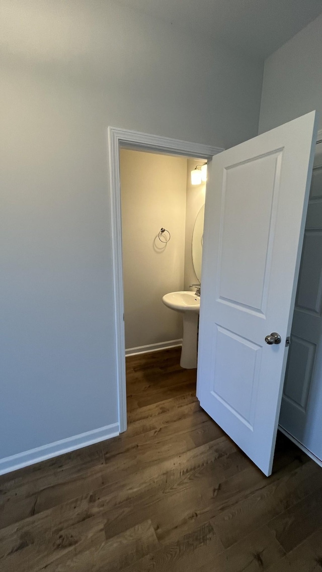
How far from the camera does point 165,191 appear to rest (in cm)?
264

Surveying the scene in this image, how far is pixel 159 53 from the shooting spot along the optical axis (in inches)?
53.4

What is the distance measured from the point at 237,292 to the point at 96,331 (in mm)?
932

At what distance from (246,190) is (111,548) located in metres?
1.94

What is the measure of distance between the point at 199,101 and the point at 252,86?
0.47 m

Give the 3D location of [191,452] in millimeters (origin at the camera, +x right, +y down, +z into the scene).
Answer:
(206, 1126, 1585)

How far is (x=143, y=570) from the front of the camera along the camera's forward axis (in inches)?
40.2

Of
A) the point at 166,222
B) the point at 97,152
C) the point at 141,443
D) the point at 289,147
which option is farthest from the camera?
the point at 166,222

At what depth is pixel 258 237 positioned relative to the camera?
4.29 feet

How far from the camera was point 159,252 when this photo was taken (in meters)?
2.77

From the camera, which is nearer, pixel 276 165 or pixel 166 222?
pixel 276 165

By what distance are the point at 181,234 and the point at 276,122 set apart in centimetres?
143

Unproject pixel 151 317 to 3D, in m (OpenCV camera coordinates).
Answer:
(-0.12, 0.39, 2.88)

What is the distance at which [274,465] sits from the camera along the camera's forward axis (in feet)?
4.93

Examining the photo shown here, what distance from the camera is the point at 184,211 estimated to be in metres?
2.78

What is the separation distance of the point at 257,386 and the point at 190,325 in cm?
110

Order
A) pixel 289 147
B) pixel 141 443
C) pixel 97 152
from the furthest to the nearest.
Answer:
pixel 141 443
pixel 97 152
pixel 289 147

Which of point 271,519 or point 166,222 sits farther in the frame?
point 166,222

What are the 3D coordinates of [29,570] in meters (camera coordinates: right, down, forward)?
(-0.57, 1.25, 1.02)

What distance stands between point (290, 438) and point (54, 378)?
1693 mm

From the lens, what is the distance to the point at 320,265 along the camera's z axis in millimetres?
1412

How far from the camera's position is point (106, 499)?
130 cm

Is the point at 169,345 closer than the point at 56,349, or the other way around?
the point at 56,349
